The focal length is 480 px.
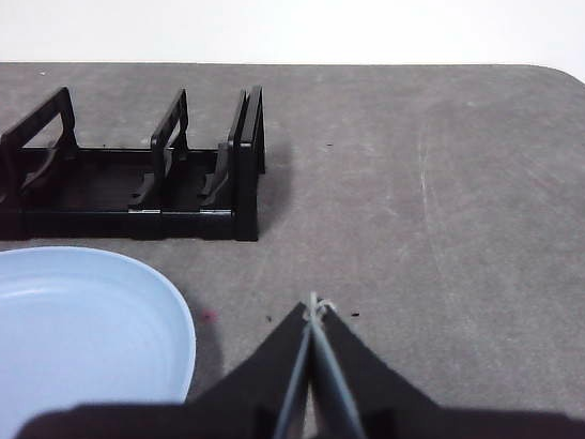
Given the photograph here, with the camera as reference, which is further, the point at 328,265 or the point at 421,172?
the point at 421,172

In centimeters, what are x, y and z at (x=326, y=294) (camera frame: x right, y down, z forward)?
(2.2, 4.9, 31.0)

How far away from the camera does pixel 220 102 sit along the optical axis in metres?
0.601

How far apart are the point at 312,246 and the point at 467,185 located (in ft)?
0.552

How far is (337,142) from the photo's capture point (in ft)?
1.657

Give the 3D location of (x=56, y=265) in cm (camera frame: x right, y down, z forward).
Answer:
(-14.8, 2.9, 31.2)

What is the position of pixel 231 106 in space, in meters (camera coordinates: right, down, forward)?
(-0.074, -0.137, 0.591)

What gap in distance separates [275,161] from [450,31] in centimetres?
42.3

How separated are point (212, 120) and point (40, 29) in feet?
1.147

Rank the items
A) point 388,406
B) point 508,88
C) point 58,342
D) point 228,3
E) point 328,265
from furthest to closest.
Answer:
point 228,3, point 508,88, point 328,265, point 58,342, point 388,406

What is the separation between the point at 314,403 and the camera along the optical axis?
0.118 m

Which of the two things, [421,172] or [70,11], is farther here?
[70,11]

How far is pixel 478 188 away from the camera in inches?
16.58

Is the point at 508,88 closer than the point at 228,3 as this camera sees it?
Yes

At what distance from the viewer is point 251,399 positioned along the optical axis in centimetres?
8.1

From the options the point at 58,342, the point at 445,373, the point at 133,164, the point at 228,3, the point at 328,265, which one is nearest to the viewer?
the point at 445,373

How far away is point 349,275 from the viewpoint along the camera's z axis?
0.326 m

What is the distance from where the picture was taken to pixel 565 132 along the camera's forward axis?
52.6cm

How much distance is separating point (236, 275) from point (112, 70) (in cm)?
49.5

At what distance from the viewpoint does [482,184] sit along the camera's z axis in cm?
42.9

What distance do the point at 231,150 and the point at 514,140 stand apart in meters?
0.334

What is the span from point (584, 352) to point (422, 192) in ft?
0.615

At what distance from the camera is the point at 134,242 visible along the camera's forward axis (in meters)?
0.360
